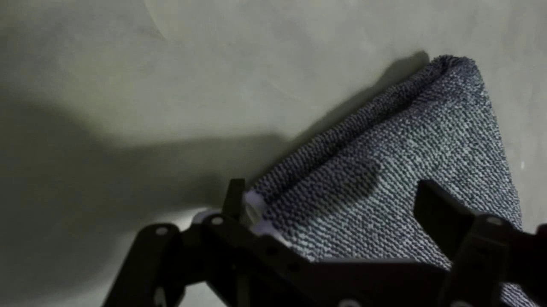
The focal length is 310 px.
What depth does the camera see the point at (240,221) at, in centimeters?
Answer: approximately 12.8 cm
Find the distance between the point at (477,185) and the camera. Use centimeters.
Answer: approximately 22.0 cm
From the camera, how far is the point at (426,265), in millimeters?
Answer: approximately 96 mm
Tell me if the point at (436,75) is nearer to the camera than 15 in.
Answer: yes
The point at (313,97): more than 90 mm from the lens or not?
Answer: yes
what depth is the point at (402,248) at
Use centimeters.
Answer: approximately 18.9 cm
